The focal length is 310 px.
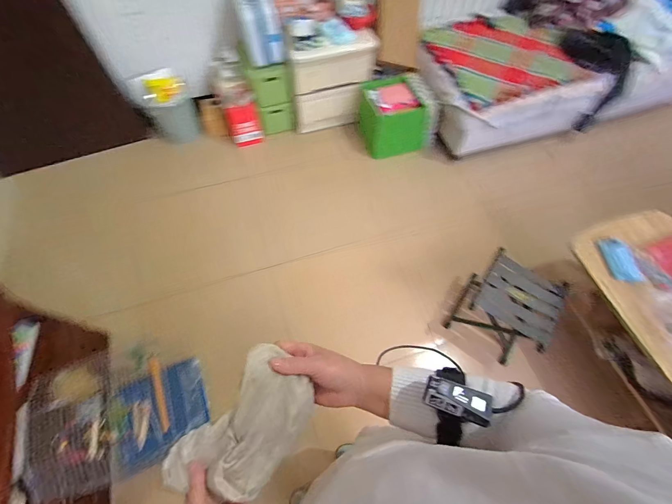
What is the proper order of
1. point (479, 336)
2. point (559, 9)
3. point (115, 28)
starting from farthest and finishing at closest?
point (559, 9)
point (115, 28)
point (479, 336)

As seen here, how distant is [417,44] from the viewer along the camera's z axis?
5.301 ft

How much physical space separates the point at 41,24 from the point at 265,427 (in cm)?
202.4

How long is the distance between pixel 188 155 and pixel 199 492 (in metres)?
1.967

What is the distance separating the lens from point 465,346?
52.13 inches

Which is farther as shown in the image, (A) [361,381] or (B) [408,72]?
(B) [408,72]

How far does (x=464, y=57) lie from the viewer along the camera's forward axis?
1589mm

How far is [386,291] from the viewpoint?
1.504 meters

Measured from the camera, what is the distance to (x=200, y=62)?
1678 millimetres

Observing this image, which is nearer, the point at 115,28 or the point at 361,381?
the point at 361,381

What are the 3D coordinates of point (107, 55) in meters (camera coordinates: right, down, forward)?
(-1.115, -0.956, 1.520)

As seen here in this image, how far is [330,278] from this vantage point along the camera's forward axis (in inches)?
59.63

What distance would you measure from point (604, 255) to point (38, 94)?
2.564m

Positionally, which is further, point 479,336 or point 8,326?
point 479,336

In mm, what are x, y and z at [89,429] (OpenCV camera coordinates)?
(-724, 520, 915)

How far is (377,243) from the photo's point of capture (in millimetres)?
1490

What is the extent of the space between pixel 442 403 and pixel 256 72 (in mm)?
1744

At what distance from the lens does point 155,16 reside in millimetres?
1488

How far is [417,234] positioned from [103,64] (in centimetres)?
176.1

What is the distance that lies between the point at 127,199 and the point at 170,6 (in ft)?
3.453

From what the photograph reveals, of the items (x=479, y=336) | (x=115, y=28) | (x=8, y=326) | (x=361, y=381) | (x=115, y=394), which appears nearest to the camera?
(x=361, y=381)

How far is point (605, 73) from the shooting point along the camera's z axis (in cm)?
139.1

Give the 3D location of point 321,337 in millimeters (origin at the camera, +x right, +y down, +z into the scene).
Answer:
(-69, 404, 1481)
